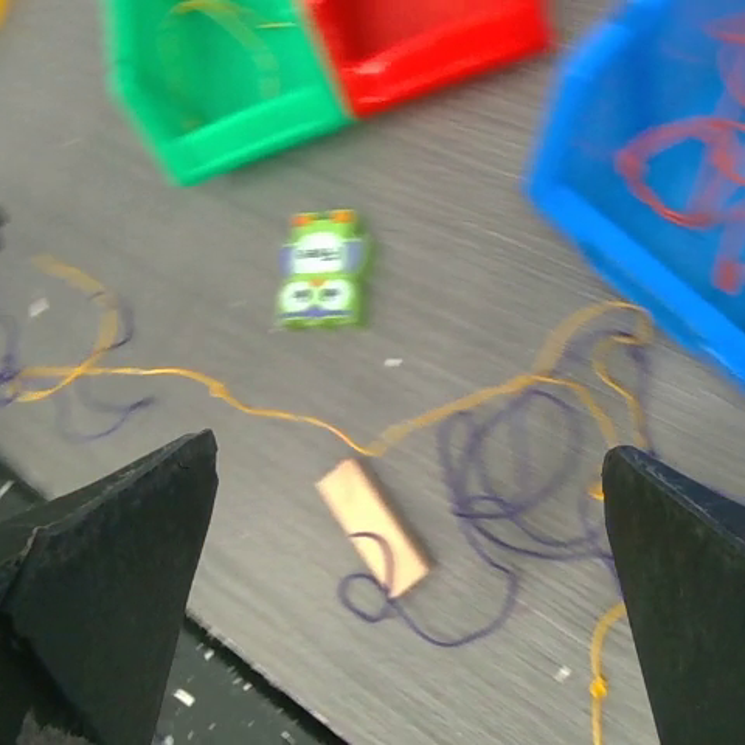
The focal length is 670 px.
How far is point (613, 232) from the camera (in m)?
0.30
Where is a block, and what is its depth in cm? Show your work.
Pixel: (374, 526)
Opposite edges: (335, 466), (414, 585)
Apparent span = sqrt((414 - 335)^2 + (585 - 466)^2) = 143 px
True span ≈ 7.7 cm
Depth = focal length * true span / apparent span = 670 * 7.7 / 143 = 36.1 cm
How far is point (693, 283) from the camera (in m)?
0.34
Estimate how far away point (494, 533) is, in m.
0.35
